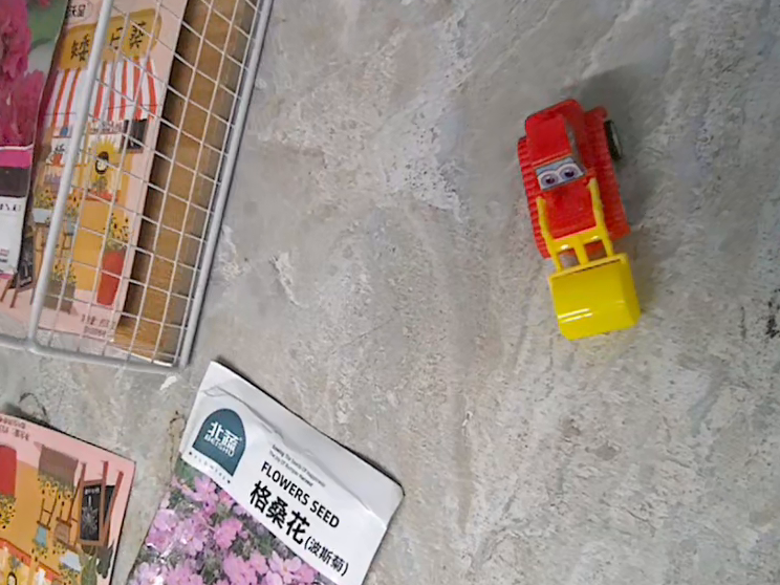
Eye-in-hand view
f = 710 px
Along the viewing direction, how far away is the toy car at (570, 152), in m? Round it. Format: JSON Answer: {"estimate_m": 0.22}
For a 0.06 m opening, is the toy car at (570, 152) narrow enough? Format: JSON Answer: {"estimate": true}
